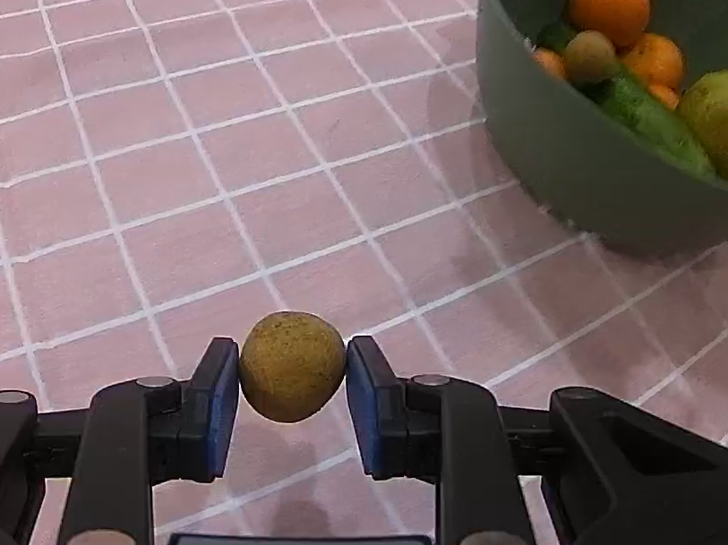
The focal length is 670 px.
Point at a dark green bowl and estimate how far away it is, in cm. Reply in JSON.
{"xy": [572, 157], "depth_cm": 24.5}
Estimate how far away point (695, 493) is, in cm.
6.3
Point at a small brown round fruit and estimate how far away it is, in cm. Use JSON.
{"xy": [592, 59], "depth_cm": 27.5}
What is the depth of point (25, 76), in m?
0.306
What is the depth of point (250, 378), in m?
0.140
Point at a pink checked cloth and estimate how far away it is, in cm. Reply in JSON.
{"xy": [55, 59], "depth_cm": 31.5}
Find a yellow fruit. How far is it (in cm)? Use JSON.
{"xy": [294, 354], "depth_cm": 13.9}
